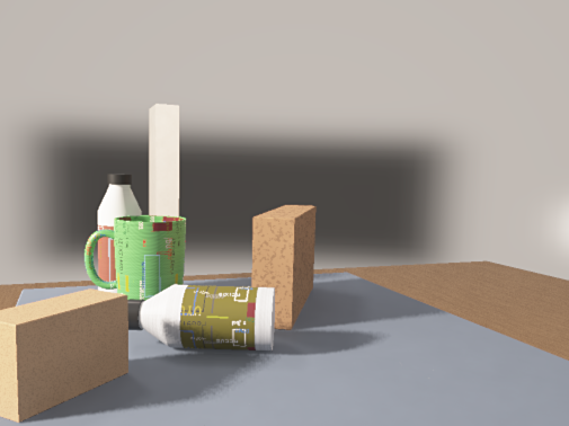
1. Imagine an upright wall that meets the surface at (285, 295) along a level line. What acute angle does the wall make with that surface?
1°.
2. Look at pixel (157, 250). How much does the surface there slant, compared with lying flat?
88°.
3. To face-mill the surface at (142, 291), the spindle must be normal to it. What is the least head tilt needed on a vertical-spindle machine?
87°.
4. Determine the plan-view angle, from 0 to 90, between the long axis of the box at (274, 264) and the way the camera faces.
9°.
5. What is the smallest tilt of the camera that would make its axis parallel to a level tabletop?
5°.
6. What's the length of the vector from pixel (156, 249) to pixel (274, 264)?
5.8 inches.
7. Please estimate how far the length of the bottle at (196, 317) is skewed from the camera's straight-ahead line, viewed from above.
88°.
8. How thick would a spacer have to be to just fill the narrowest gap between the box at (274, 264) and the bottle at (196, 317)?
1.3 inches.
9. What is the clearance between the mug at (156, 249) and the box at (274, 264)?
3.9 inches.
